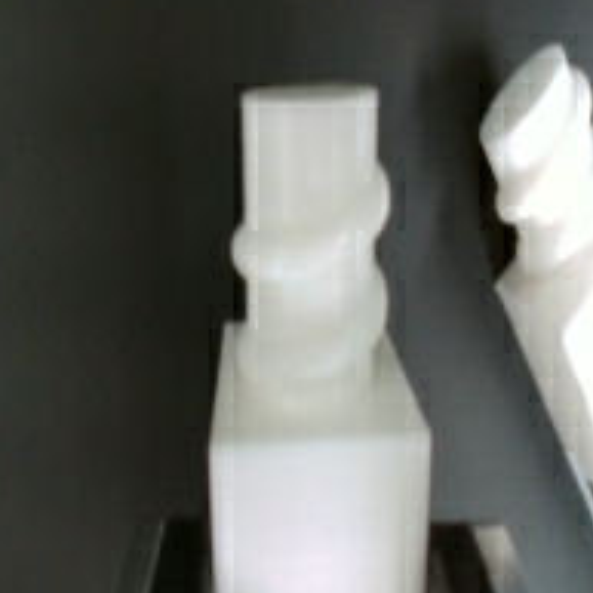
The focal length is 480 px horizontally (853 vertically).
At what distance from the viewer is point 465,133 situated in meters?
0.131

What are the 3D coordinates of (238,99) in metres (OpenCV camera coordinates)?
(-0.015, -0.028, 0.125)

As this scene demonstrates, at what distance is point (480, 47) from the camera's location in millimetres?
128

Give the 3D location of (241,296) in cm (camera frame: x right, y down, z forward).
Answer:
(-1.5, 0.0, 13.1)

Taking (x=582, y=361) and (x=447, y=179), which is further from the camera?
(x=447, y=179)

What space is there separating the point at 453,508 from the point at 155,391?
87 millimetres

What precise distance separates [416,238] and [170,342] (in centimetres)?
6.9

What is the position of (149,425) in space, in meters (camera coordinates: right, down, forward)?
(-0.041, 0.020, 0.133)

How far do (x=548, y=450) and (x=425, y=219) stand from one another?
5.4 cm

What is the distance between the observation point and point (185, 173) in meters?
0.126

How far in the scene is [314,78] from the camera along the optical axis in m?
0.126

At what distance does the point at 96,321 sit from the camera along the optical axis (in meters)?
0.128

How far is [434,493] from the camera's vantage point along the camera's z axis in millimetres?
142

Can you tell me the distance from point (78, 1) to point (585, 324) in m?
0.125

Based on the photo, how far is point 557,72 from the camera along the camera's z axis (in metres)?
0.104

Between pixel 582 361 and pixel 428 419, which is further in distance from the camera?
pixel 428 419

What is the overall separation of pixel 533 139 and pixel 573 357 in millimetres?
29

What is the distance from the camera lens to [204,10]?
0.398ft

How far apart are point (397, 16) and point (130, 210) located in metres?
0.075

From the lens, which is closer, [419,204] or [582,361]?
[582,361]

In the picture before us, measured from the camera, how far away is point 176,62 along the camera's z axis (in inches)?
4.82
